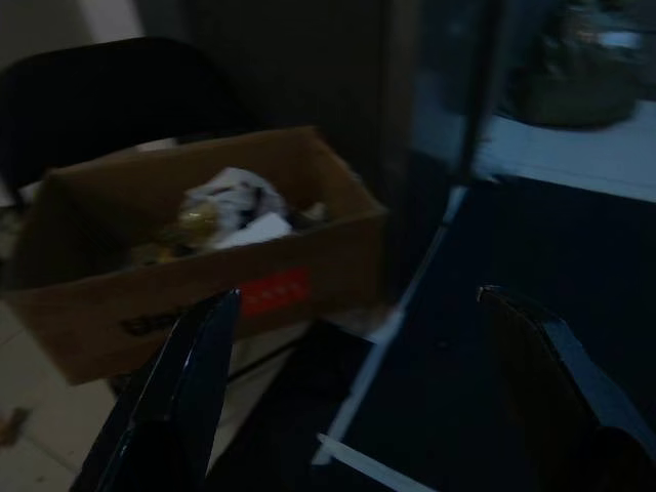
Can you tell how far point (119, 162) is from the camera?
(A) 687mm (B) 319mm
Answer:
(A)
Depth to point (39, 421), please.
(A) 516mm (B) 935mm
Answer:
(B)
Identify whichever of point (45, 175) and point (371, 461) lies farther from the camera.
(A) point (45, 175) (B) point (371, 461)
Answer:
(B)
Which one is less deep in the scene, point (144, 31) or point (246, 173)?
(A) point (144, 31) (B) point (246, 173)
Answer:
(B)
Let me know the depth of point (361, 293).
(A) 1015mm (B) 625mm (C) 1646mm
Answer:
(B)
